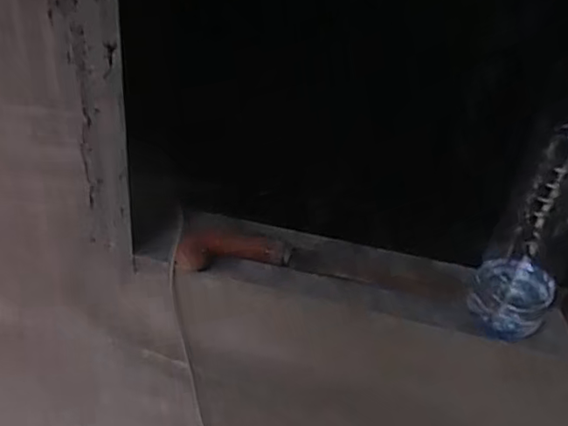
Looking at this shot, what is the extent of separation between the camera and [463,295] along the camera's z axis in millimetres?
787

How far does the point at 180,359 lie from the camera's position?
0.88 m

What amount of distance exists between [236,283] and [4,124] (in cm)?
35.7

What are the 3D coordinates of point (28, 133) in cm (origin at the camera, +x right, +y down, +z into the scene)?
(-32.1, -9.9, 74.8)

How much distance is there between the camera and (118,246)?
0.80 metres

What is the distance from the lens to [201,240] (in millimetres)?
788

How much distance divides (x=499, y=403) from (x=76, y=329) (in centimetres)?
60.7

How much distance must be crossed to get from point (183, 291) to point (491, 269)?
38.8 cm

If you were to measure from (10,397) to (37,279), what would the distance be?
0.30 meters

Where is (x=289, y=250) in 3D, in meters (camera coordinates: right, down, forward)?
(0.006, 0.050, 0.809)

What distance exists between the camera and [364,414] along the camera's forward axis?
86.4cm

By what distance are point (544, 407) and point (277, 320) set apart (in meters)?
0.35

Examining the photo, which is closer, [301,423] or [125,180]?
[125,180]

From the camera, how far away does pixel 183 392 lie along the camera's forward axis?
913mm

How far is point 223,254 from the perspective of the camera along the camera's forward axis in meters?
0.79

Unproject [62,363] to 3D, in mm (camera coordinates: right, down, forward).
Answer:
(-359, 244, 948)

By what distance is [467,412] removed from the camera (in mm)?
821

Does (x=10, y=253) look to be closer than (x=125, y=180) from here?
No

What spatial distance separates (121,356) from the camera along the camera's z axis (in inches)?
35.69

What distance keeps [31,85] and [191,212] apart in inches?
10.95
